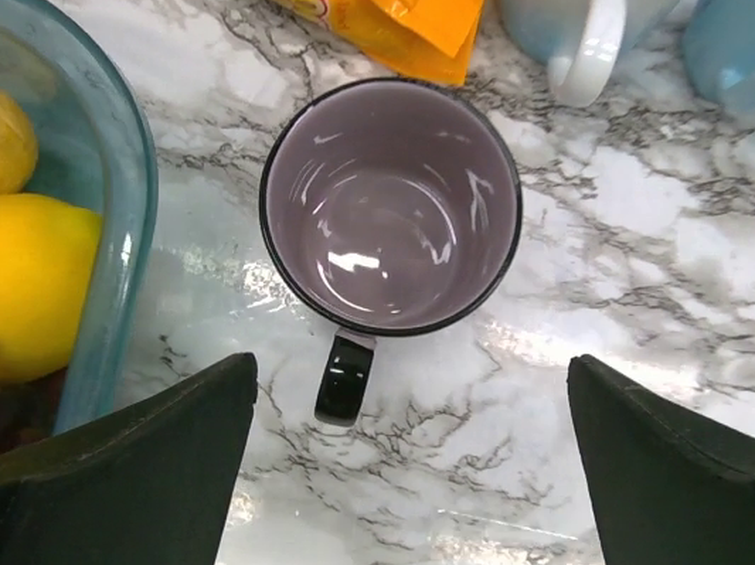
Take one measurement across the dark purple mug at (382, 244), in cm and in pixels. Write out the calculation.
Actual span: about 8.4 cm
Opposite edges: (280, 274), (520, 204)
Apparent span = sqrt((520 - 280)^2 + (274 - 204)^2) = 250 px
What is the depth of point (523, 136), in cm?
28.8
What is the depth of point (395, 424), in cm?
26.6
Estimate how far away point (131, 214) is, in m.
0.176
